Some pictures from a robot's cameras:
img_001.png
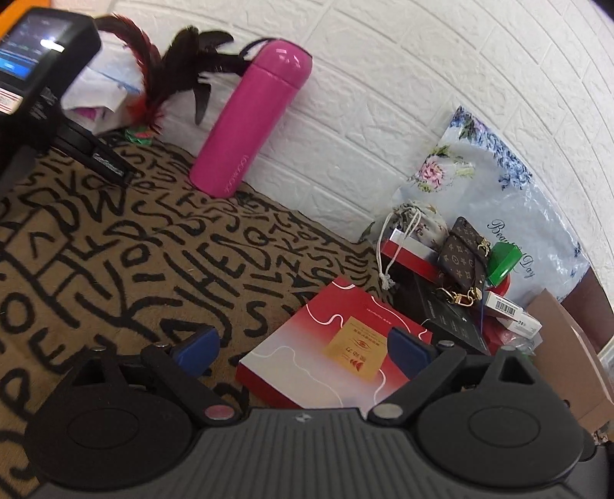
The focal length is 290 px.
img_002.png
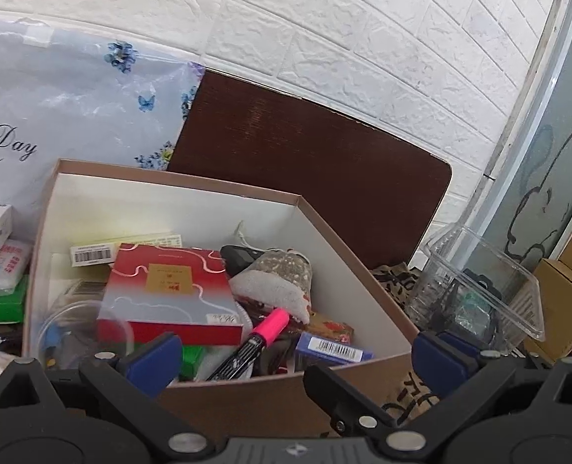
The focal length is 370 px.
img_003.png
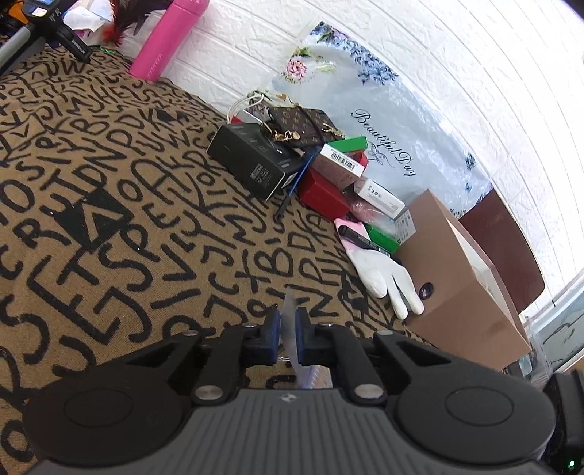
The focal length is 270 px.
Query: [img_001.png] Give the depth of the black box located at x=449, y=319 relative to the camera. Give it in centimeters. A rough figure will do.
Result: 25 cm
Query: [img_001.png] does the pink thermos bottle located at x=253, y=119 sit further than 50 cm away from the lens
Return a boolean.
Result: false
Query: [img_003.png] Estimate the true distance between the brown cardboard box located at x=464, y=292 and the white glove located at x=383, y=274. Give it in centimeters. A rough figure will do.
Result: 11 cm
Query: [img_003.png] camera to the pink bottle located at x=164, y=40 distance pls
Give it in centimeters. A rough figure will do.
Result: 33 cm
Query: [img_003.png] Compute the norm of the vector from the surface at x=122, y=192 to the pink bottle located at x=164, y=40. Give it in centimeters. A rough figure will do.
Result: 35 cm
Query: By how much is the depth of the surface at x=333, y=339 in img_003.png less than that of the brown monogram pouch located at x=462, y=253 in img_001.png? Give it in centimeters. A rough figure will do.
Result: 21 cm
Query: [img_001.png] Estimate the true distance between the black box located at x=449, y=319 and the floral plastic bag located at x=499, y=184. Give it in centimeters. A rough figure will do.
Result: 24 cm
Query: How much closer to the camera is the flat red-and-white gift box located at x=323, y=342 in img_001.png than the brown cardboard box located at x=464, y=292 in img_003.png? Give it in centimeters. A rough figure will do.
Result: 10 cm
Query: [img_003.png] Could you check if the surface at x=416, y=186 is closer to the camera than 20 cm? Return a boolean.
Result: false
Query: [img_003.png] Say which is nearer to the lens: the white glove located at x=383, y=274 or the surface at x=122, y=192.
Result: the surface at x=122, y=192
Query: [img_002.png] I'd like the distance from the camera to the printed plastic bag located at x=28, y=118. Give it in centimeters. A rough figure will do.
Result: 30 cm
